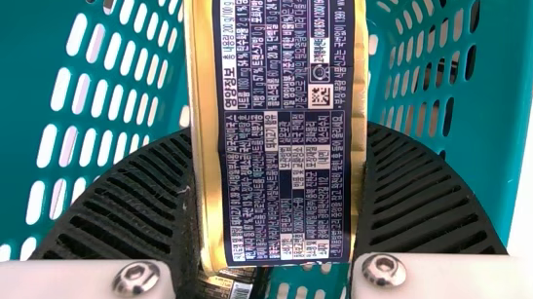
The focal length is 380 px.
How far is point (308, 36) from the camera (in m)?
0.102
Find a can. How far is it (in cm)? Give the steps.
Pixel: (278, 41)
Endpoints: (191, 121), (365, 109)
Span in the image = √((365 − 191)² + (121 − 109)²) = 174 px
Physical span ≈ 4.8 cm
Distance = focal length × physical span ÷ span in the image = 380 × 4.8 ÷ 174 = 10.5 cm
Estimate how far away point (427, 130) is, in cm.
26.4
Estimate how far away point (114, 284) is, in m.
0.065
